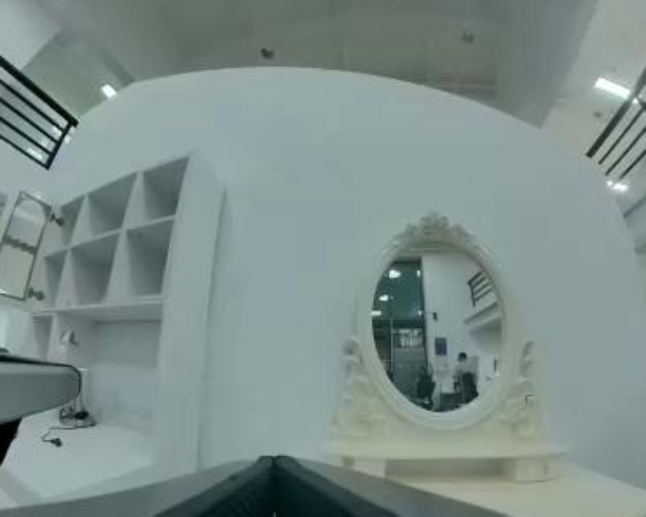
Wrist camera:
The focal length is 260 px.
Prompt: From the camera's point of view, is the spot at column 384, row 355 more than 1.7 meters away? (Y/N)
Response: N

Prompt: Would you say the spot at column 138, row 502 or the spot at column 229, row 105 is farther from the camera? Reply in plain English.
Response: Seen from the camera, of the spot at column 138, row 502 and the spot at column 229, row 105 the further one is the spot at column 229, row 105.

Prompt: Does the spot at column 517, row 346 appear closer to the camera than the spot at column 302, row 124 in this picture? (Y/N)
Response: Y

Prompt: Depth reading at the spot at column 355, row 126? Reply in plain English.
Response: Relative to the camera, the spot at column 355, row 126 sits at a depth of 1.28 meters.

